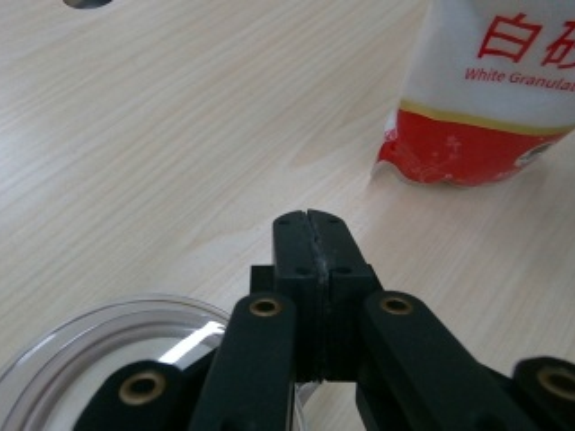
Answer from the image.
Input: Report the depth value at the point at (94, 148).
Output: 24.7 cm
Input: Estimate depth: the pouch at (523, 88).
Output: 17.5 cm
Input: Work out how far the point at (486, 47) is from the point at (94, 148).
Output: 22.4 cm
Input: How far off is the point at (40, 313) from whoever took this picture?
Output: 19.5 cm
